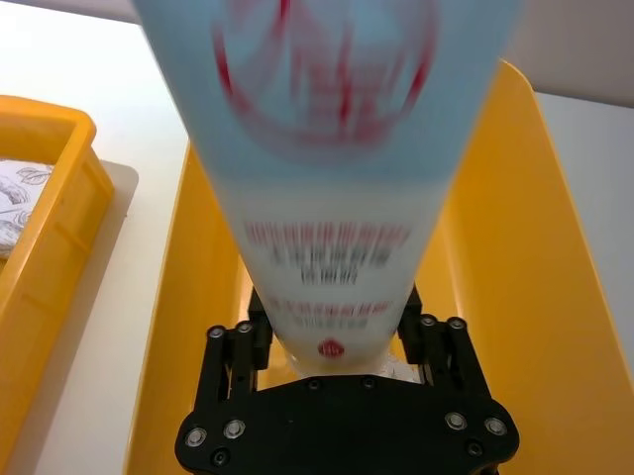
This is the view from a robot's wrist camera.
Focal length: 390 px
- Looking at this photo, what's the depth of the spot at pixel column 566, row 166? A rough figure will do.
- 394 mm or so.
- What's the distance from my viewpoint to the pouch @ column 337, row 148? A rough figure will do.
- Looks like 73 mm.
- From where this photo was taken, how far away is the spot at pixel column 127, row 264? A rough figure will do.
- About 285 mm.
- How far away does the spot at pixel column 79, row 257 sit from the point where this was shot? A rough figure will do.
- The depth is 267 mm.
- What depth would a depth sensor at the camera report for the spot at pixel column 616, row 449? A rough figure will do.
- The camera is 176 mm from the spot at pixel column 616, row 449.
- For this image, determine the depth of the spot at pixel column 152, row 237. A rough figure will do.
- Close to 297 mm.
